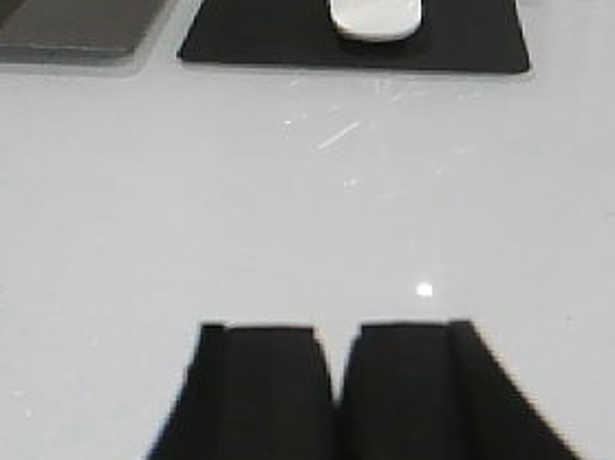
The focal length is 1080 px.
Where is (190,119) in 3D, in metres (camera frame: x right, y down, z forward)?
(-0.061, -0.058, 0.568)

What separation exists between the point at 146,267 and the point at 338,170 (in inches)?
4.56

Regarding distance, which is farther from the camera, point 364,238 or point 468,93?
point 468,93

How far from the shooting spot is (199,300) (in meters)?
0.434

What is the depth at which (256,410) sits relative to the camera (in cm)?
10.3

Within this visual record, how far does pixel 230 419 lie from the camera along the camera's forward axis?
0.101 m

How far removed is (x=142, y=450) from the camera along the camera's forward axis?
36.6 centimetres

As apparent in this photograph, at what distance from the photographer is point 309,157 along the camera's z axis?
53.4 centimetres

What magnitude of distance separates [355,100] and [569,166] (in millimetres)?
125

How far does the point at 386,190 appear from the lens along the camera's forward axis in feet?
1.664

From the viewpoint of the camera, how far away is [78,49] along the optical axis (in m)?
0.624

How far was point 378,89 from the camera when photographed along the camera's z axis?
0.600 metres

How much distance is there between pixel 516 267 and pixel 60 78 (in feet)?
0.958

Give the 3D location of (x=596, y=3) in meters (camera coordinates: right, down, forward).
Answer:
(0.194, -0.152, 0.717)

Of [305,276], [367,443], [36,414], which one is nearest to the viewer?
[367,443]

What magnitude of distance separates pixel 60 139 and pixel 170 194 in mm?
82

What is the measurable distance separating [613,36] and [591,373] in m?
0.331

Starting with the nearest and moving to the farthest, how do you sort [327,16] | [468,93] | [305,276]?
1. [305,276]
2. [468,93]
3. [327,16]

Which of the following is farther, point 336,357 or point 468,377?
point 336,357

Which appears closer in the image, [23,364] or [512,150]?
[23,364]

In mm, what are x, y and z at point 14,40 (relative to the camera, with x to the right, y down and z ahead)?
(-172, -111, 631)

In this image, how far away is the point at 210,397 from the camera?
10.4 centimetres

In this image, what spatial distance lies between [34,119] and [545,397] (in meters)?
0.311
